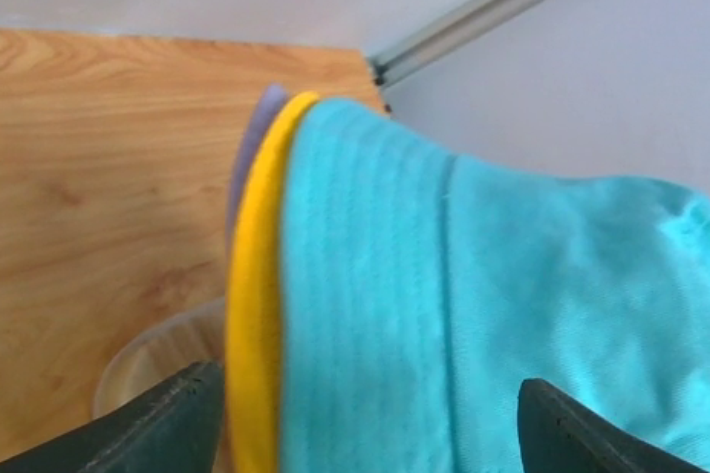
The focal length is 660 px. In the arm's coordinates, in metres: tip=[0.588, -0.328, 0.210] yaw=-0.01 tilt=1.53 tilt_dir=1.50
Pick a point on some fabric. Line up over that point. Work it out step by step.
Fabric: at (482, 277)
Going straight down, the gripper lands at: (279, 415)
Gap right in the image: about 0.032 m
Gap up in the image: about 0.042 m
Image right, in the arm's axes = (cos(yaw), sin(yaw)) = (cos(-0.01), sin(-0.01)) = (1.000, -0.010)
Image up, in the arm's axes = (-sin(yaw), cos(yaw)) = (0.010, 1.000)
Move = gap right * image right + gap up * image up = 0.032 * (1.000, -0.010) + 0.042 * (0.010, 1.000) = (0.032, 0.042) m
New position = tip + move = (0.588, -0.328) + (0.032, 0.042) = (0.620, -0.286) m
Distance to move = sqrt(0.032^2 + 0.042^2) = 0.053 m
Already lined up (within 0.02 m)? 0.053 >= 0.02, so no
